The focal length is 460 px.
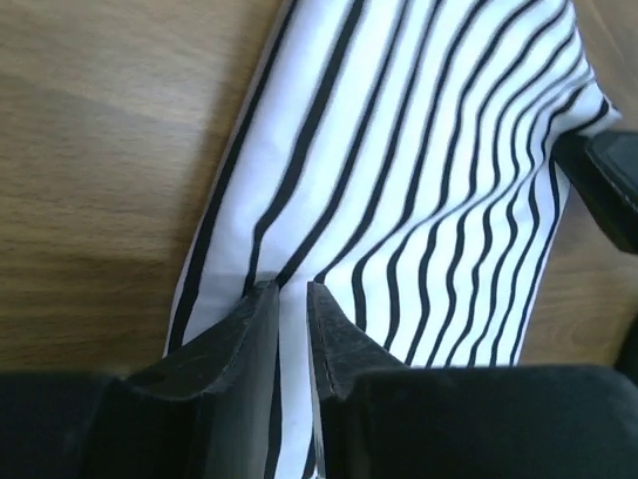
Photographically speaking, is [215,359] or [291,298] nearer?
[215,359]

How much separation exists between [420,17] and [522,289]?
0.175 metres

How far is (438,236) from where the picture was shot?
202 mm

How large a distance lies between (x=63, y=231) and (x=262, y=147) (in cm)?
5.7

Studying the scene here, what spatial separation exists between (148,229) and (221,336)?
0.047 meters

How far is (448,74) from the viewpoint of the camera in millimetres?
172

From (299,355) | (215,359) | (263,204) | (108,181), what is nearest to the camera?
(215,359)

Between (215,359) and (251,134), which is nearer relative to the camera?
(215,359)

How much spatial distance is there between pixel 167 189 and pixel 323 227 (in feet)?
0.168

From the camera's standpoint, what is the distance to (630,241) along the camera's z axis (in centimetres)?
26.2

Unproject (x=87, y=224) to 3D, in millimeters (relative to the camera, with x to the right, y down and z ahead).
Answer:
(-59, -4, 116)

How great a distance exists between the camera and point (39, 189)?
107mm

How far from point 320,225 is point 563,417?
0.121m

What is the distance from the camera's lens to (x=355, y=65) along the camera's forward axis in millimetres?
143

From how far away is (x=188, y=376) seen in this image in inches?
2.92

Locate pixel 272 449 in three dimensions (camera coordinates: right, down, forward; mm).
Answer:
(-17, 75, 163)

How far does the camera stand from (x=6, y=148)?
10.0cm

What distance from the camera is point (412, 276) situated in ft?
0.646

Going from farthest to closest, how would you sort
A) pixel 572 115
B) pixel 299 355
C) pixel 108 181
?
pixel 572 115, pixel 299 355, pixel 108 181

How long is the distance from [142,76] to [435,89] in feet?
0.341

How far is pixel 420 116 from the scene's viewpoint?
168 mm

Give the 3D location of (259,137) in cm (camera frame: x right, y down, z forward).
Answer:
(-1.7, -2.9, 13.2)

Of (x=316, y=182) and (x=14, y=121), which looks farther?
(x=316, y=182)
